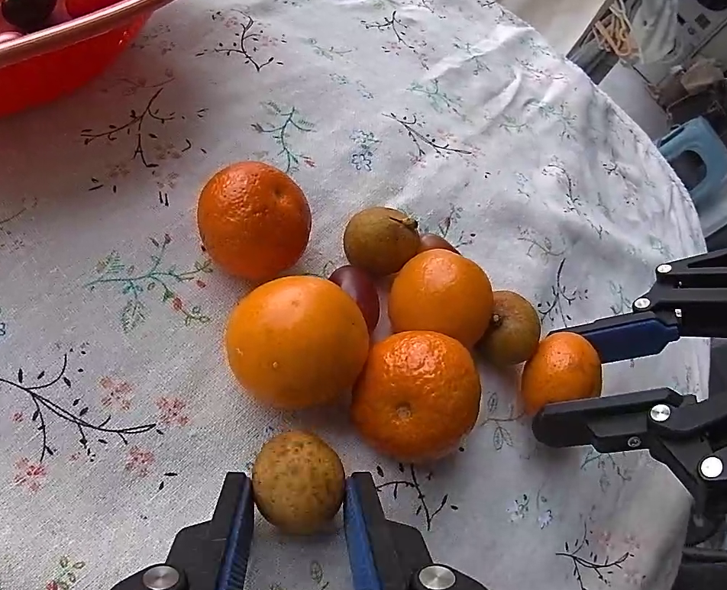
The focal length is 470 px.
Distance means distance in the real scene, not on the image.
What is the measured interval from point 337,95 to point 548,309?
0.481ft

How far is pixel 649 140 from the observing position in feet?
1.38

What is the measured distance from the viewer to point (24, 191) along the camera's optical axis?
13.9 centimetres

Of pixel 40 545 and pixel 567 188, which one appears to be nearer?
pixel 40 545

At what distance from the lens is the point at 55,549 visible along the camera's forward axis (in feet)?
0.30

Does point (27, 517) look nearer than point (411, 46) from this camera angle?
Yes

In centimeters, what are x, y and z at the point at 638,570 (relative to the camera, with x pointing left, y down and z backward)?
(-14.0, 12.3, -17.1)

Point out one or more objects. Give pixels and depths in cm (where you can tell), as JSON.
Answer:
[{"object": "brown longan", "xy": [298, 481], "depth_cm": 10.7}, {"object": "red colander", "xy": [5, 70]}]

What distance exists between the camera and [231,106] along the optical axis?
19.4cm

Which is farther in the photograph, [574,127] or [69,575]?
[574,127]

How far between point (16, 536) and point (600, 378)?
0.21 metres

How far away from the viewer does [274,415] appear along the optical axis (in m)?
0.14

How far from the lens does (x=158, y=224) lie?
0.507 ft

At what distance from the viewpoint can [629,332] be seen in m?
0.17

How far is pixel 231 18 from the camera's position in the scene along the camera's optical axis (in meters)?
0.23

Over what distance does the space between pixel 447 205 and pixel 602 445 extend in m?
0.12

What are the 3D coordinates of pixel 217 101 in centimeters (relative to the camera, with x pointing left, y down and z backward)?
(6.2, -8.9, -19.2)

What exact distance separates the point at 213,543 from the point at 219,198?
3.81 inches
